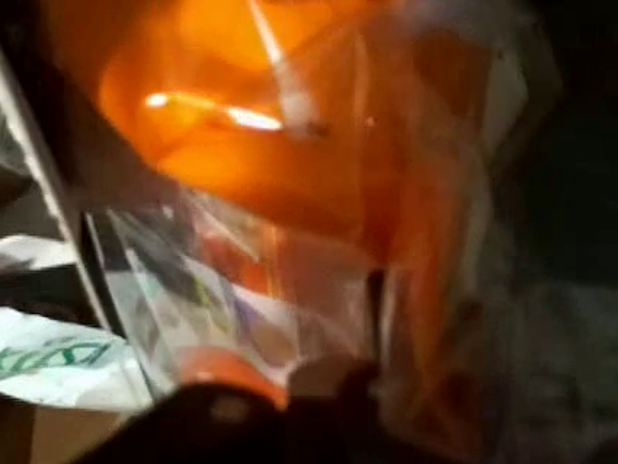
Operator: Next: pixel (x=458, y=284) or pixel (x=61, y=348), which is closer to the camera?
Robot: pixel (x=458, y=284)
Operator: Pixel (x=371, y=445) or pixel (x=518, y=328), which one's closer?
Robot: pixel (x=371, y=445)
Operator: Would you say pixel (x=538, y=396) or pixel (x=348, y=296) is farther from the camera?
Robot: pixel (x=348, y=296)
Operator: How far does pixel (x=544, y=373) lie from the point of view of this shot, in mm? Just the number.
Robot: 133
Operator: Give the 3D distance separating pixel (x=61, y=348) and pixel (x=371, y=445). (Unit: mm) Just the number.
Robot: 314
